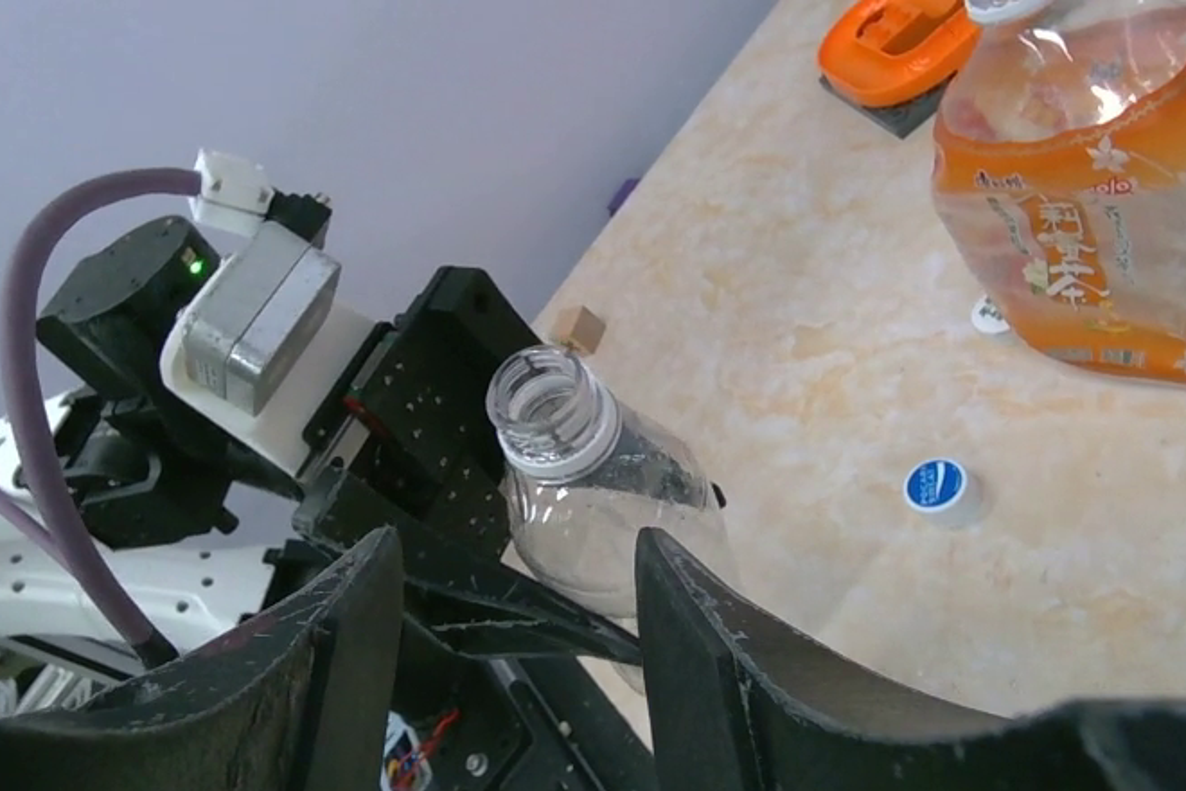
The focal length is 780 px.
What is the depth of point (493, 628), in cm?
26.6
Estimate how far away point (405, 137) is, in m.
0.717
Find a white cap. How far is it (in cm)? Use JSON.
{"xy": [940, 489], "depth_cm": 35.2}
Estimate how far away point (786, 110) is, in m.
0.637
